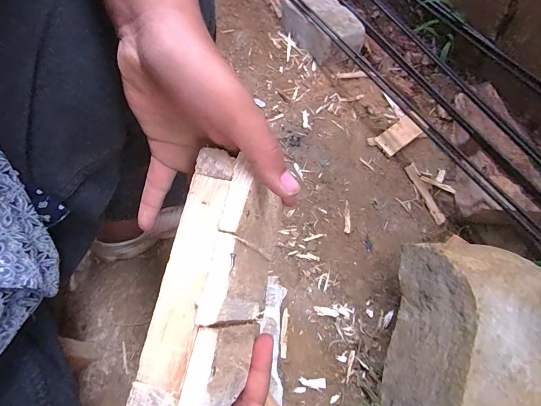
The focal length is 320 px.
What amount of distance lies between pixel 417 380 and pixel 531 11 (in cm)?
72.4

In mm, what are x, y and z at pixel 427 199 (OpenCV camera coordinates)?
(303, -7, 624)

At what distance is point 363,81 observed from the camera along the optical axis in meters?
0.78

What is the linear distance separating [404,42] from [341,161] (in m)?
0.42

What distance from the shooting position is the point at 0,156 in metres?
0.27

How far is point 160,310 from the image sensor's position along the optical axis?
178mm

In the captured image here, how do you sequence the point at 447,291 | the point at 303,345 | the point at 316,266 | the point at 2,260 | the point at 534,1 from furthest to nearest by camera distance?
the point at 534,1 → the point at 316,266 → the point at 303,345 → the point at 447,291 → the point at 2,260

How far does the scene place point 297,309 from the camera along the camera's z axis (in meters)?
0.54

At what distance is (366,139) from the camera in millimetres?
698

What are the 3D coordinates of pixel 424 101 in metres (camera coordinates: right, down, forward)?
(0.357, -0.234, 0.750)

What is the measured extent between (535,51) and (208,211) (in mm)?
773

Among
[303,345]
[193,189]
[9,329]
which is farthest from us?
[303,345]

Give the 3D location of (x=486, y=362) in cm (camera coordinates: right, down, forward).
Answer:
(22.0, 16.2, 32.9)

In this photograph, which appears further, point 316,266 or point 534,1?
point 534,1

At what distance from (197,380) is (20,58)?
292mm

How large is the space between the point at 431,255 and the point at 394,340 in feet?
0.41

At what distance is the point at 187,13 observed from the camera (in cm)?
18.1

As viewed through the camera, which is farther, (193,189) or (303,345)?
(303,345)

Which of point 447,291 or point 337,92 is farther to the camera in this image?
point 337,92

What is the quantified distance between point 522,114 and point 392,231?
1.290 feet

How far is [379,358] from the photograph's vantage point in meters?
0.50

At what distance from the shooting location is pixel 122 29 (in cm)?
19.4

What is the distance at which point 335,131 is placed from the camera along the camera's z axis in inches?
28.24
